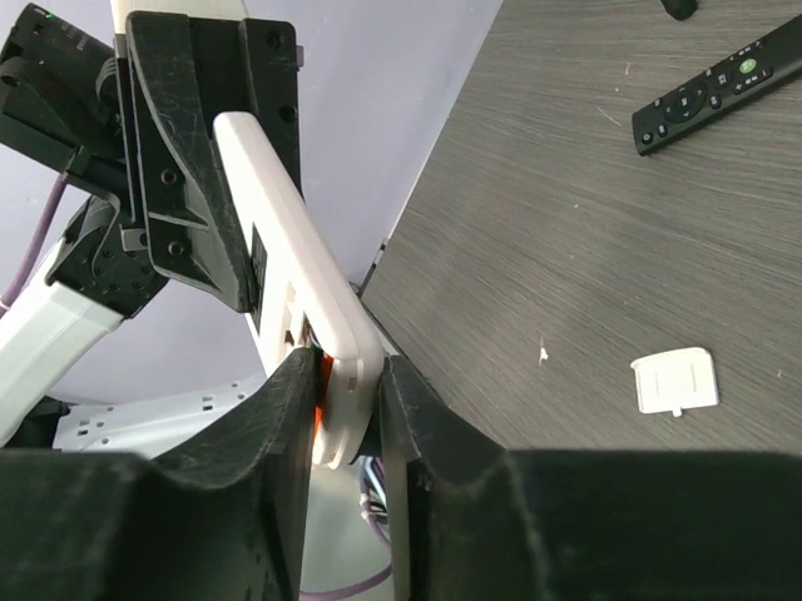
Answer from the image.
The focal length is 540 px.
| the small white square cover breadth | 4.6 cm. |
